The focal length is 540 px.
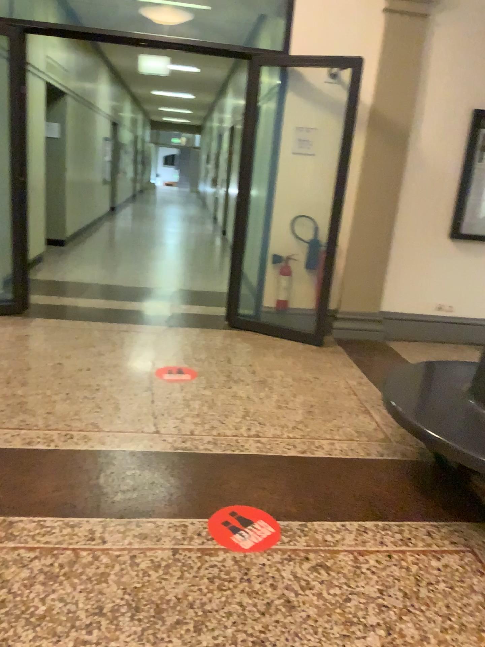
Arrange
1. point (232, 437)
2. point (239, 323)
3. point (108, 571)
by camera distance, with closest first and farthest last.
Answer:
point (108, 571)
point (232, 437)
point (239, 323)

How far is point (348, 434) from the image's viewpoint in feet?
10.1

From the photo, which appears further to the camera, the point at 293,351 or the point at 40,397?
the point at 293,351

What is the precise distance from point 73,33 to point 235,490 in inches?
150

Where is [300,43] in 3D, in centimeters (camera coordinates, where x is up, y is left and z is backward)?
(227, -49, -447)

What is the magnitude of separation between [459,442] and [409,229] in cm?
301

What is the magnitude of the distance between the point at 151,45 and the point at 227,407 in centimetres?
306

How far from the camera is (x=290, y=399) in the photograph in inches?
138

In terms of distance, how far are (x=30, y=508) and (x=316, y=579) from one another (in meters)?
1.16

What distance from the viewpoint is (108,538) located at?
2.05 m

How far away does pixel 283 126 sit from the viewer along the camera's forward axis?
15.1 ft

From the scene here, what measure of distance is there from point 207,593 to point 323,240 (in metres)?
3.55

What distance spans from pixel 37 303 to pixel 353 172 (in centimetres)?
306

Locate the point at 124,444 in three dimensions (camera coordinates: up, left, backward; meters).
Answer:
(-0.65, 0.60, -2.74)

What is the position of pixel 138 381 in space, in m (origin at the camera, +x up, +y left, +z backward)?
(-0.43, 0.67, -3.54)

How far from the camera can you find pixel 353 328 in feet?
16.2

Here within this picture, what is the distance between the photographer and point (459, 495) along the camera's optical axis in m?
2.58

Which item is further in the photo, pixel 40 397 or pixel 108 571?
pixel 40 397

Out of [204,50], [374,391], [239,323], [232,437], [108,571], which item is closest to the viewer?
[108,571]

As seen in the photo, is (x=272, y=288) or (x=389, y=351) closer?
(x=389, y=351)

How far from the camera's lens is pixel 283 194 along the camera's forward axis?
4793 millimetres

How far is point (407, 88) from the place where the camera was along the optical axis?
459cm

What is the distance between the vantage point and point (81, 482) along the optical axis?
93.5 inches
